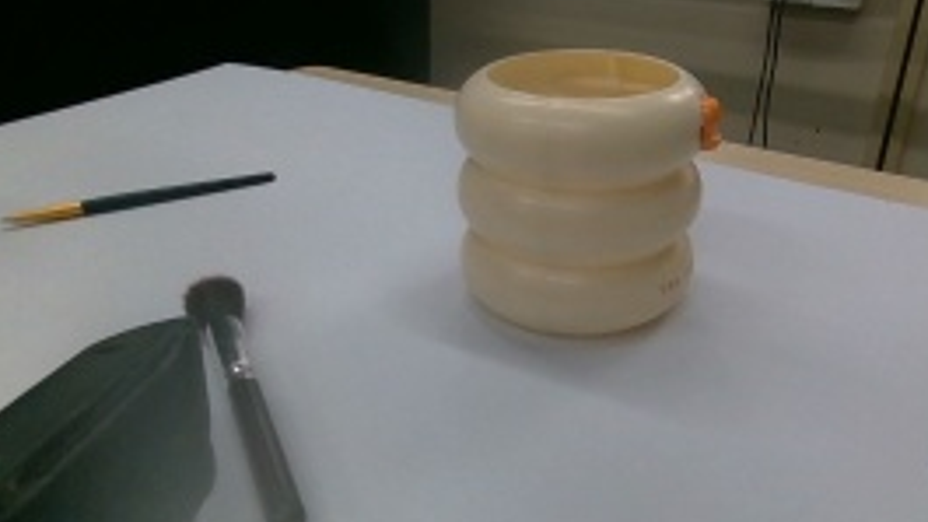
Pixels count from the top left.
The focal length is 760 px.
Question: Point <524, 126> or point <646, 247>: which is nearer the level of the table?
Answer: Point <646, 247>

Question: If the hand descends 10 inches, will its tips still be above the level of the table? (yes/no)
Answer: No

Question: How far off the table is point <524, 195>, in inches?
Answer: 2.4 inches

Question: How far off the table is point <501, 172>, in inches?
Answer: 2.7 inches

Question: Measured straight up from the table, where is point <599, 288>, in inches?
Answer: 1.0 inches

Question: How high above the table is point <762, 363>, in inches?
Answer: 0.0 inches

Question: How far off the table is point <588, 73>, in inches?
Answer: 3.4 inches

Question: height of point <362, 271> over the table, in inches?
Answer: 0.0 inches

